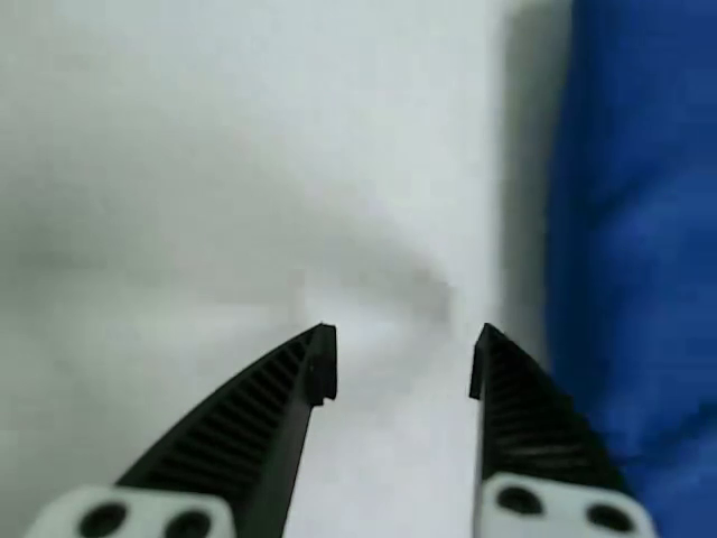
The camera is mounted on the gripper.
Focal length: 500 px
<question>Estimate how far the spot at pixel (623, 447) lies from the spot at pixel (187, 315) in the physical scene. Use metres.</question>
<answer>0.132 metres</answer>
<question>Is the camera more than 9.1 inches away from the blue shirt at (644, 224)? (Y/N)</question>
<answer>N</answer>
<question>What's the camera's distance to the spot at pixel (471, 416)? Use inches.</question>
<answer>Its depth is about 6.4 inches.</answer>
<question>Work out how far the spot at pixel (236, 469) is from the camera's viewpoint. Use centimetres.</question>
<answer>The depth is 8.5 centimetres.</answer>
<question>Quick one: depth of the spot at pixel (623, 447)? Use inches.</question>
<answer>5.9 inches.</answer>
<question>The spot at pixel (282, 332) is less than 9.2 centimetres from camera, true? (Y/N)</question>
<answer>N</answer>
